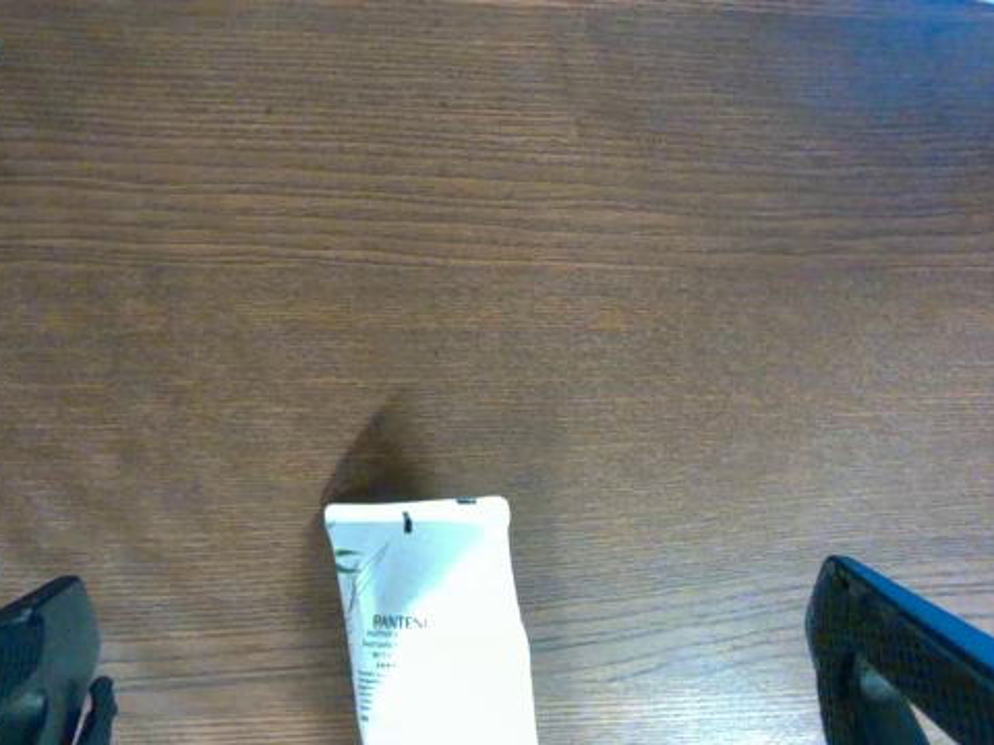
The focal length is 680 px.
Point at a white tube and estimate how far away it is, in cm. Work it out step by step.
Pixel: (437, 634)
Endpoints: (348, 637), (518, 612)
Apparent size = sqrt((518 - 348)^2 + (637 - 612)^2) = 172 px
Physical size: about 6.1 cm
Depth = focal length * physical size / apparent size = 680 * 6.1 / 172 = 24.1 cm
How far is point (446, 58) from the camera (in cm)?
26.5
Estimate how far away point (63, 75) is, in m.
0.252
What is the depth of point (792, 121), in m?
0.279
